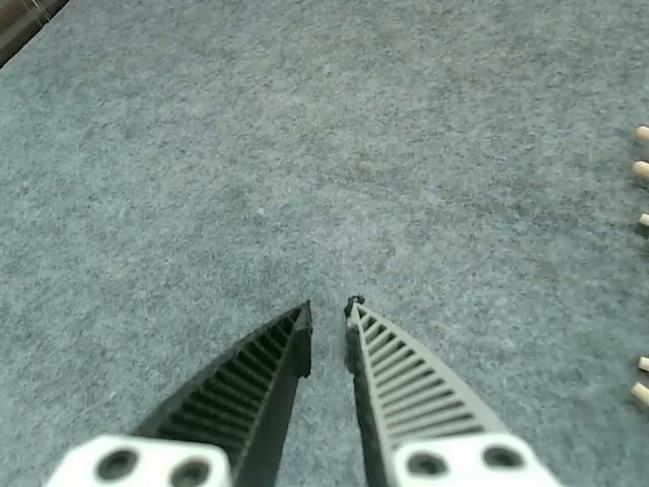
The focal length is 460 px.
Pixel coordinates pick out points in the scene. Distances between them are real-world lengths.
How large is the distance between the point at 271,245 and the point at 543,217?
0.409 ft

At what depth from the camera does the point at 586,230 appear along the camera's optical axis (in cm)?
19.2

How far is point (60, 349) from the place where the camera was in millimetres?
224

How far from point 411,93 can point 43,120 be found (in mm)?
259

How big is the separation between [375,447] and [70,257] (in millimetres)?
227

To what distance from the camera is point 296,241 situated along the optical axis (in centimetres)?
22.4

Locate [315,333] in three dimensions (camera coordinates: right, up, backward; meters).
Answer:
(-0.003, -0.039, -0.198)

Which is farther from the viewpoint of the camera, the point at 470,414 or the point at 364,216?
the point at 364,216

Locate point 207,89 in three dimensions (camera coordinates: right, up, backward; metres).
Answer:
(-0.077, 0.100, -0.302)

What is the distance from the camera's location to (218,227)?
0.790 ft

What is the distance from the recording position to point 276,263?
0.221 meters

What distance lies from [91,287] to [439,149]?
0.192 m

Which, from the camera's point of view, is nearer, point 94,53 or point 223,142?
point 223,142

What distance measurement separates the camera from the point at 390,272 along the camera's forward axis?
20.3 cm

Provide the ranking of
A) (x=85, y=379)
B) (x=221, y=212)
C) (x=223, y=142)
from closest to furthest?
(x=85, y=379) → (x=221, y=212) → (x=223, y=142)

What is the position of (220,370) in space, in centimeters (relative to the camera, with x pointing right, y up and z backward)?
(-2.3, -2.8, -10.0)

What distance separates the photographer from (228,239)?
23.5 cm

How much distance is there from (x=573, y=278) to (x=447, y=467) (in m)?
0.139

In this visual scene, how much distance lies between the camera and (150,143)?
0.287 meters

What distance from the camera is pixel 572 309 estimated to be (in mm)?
178

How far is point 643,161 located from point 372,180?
0.393ft

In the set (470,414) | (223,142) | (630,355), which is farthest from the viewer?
(223,142)

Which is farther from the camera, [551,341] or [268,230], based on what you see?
[268,230]
